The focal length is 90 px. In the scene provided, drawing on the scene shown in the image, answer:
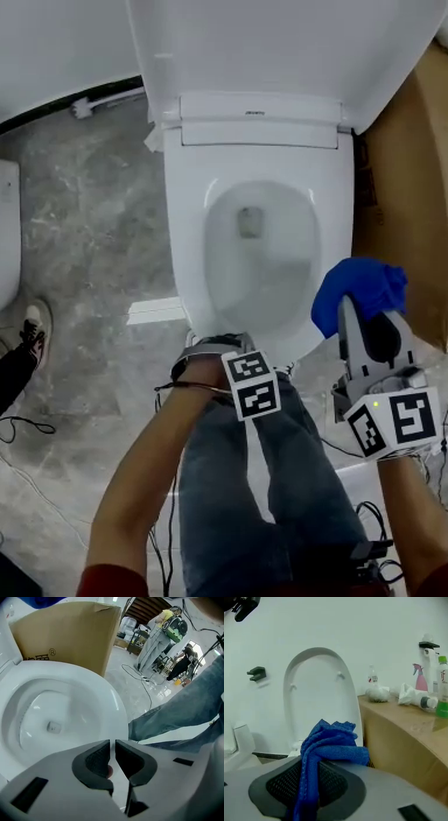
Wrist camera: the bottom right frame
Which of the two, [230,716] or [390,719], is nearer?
[390,719]

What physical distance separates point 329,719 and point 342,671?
24.5 cm

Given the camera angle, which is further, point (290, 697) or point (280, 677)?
point (280, 677)

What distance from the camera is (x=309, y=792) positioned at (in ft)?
0.251

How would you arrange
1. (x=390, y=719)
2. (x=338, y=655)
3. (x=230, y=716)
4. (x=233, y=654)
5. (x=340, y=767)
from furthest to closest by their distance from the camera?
(x=230, y=716)
(x=233, y=654)
(x=338, y=655)
(x=390, y=719)
(x=340, y=767)

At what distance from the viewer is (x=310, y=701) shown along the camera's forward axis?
465 millimetres

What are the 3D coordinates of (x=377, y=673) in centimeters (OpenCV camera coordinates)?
(36.3, -28.7, 74.2)

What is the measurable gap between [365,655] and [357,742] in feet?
2.214

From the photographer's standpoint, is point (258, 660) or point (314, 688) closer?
point (314, 688)

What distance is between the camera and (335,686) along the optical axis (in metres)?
0.449

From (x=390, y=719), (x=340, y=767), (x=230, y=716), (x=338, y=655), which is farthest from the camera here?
(x=230, y=716)

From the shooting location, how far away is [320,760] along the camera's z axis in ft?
0.304

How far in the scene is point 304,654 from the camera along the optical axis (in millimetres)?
425

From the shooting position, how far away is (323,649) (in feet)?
1.352

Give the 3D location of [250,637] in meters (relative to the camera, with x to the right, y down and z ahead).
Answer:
(-0.896, -0.867, 0.547)

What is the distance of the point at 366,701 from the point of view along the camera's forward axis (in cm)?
55.7

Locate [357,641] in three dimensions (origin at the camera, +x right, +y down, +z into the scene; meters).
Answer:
(0.215, -0.562, 0.676)

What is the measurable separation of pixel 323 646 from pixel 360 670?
0.362 m

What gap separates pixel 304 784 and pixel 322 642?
872 mm

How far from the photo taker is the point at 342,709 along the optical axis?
0.453m

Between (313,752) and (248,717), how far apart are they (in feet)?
4.149

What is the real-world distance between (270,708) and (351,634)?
1040 millimetres

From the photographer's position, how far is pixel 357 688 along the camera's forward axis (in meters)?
0.759
